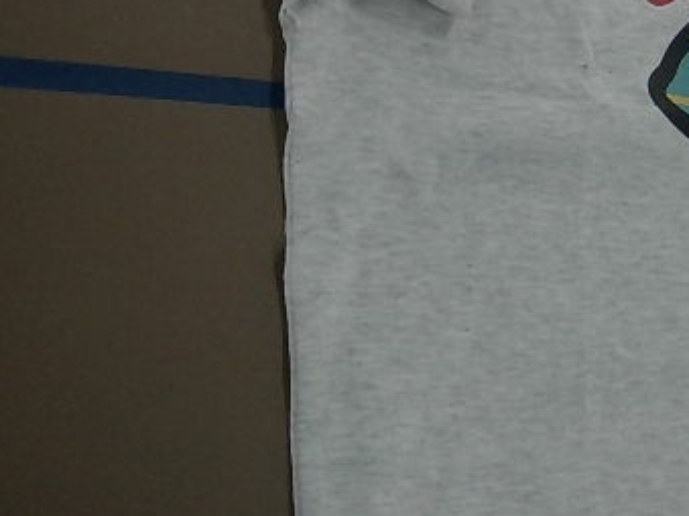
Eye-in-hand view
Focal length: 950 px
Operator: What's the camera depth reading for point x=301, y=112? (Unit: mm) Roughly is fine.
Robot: I'd say 341 mm.
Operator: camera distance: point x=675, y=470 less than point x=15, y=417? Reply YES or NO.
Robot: NO
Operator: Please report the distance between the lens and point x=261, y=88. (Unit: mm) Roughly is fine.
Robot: About 337 mm from the camera.
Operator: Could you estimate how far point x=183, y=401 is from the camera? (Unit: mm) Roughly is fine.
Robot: Looks like 317 mm.
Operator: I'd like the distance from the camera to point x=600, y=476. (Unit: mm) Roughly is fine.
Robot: Around 371 mm.
